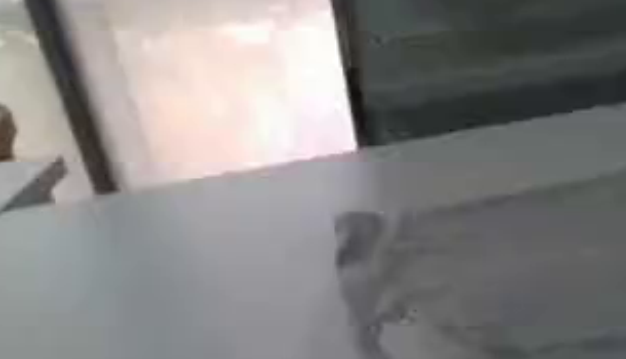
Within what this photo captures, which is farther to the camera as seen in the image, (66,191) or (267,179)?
(66,191)

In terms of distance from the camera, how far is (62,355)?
0.410m

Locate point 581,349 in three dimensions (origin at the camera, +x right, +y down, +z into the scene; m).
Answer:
(0.125, 0.079, 0.295)

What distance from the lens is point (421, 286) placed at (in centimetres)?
38.2

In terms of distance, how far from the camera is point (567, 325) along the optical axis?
1.041 ft

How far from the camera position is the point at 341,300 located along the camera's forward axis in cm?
39.7

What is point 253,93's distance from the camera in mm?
1794

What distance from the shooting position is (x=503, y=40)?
4.455 ft

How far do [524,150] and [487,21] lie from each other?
1009 mm

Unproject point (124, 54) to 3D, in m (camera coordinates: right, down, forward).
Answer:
(-0.448, -0.299, 1.803)

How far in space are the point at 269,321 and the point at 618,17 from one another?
126.4 cm

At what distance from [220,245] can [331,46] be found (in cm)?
127.0

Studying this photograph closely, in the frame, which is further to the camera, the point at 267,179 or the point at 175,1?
the point at 175,1

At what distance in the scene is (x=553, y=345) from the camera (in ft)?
0.997

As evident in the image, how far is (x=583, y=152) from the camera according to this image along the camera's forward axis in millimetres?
544

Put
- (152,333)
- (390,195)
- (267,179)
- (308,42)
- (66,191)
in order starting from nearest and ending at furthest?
(152,333)
(390,195)
(267,179)
(308,42)
(66,191)

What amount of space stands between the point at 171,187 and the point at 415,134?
3.184ft

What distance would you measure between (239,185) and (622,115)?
1.198 ft

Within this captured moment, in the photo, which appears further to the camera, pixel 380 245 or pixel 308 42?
pixel 308 42

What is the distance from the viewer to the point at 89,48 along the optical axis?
1808mm

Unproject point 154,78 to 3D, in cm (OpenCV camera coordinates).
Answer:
(-38.0, -24.3, 181.5)

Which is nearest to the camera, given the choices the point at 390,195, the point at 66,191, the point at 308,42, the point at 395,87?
the point at 390,195
